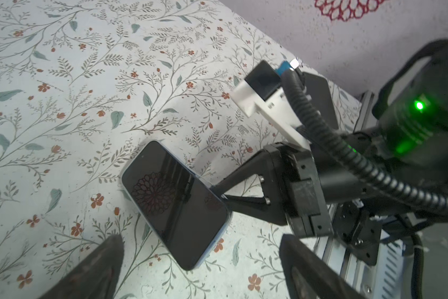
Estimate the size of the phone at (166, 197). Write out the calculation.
True size ≈ 15.1 cm
Opposite edges: (131, 161), (214, 247)
Apparent size = √((214 − 131)² + (247 − 161)²) = 120 px
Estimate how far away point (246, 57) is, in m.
0.437
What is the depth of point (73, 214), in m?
0.224
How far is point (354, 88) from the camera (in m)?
0.502
